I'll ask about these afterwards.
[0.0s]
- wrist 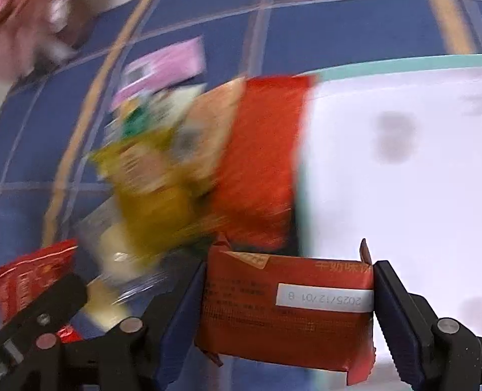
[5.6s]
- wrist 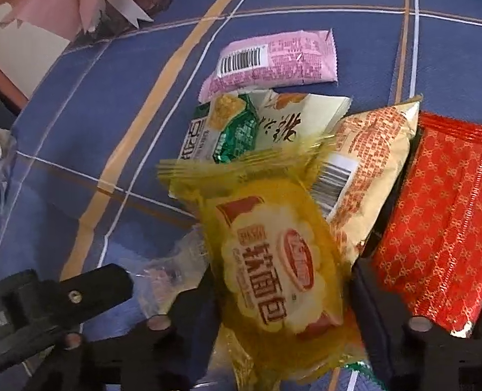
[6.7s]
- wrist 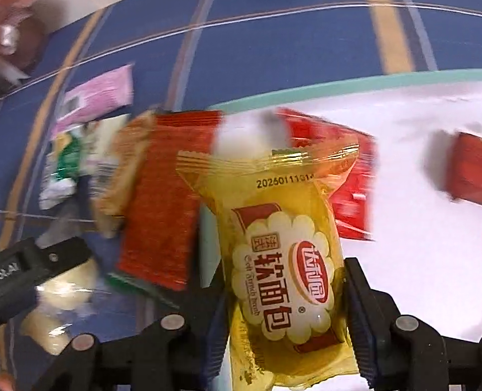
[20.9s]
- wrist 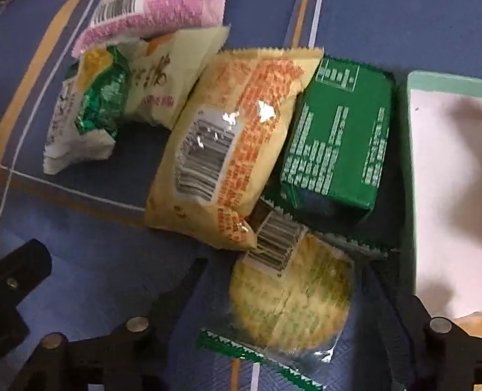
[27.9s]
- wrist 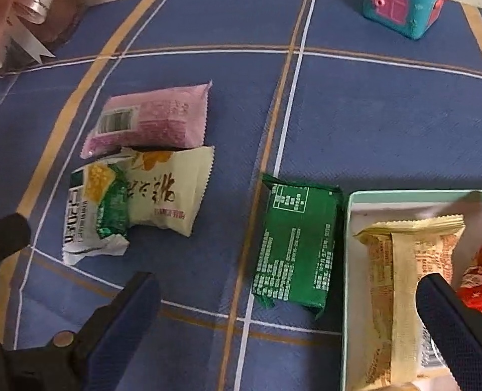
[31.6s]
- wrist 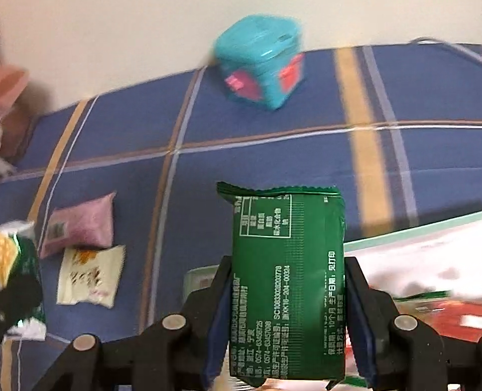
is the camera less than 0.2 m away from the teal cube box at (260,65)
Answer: nope
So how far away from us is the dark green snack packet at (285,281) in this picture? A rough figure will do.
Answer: 0.10 m
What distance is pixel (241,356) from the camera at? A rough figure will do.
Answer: 0.09 m
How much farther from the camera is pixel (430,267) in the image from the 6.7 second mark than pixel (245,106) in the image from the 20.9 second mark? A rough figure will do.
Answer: 0.05 m
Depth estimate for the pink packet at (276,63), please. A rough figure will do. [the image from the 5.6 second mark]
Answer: 0.20 m
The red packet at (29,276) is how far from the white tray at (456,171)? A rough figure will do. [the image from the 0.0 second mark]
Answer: 0.28 m
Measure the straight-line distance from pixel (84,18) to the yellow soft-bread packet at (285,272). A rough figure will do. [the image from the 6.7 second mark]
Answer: 0.59 m
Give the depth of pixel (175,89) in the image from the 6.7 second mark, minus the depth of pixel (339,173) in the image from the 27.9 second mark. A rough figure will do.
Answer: 0.08 m
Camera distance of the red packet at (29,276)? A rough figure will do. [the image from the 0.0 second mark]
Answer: 0.13 m
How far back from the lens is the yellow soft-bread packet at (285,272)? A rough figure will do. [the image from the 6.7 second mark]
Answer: 0.09 m
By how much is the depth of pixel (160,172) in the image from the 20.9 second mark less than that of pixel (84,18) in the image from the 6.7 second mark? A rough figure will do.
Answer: 0.32 m
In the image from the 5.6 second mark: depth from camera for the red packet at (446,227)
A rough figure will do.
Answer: 0.11 m
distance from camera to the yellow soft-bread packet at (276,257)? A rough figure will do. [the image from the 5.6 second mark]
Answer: 0.10 m
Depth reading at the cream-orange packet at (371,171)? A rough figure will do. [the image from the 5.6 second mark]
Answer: 0.14 m
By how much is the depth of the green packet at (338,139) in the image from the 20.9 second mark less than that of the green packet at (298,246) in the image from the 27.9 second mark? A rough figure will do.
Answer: 0.04 m
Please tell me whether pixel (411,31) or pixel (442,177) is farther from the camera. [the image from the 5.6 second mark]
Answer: pixel (411,31)
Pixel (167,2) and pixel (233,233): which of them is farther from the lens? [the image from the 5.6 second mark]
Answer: pixel (167,2)
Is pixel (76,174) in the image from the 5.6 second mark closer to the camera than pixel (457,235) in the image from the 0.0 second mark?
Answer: nope
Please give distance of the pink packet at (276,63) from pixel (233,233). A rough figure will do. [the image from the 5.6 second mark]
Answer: 0.15 m
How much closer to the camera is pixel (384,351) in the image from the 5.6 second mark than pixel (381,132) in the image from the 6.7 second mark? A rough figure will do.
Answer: 0.14 m
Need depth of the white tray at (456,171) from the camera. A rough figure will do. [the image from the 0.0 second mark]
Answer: 0.18 m
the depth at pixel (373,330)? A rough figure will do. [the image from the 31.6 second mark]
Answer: 0.07 m
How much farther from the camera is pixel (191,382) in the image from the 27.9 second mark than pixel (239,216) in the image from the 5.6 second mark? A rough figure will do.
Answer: 0.06 m
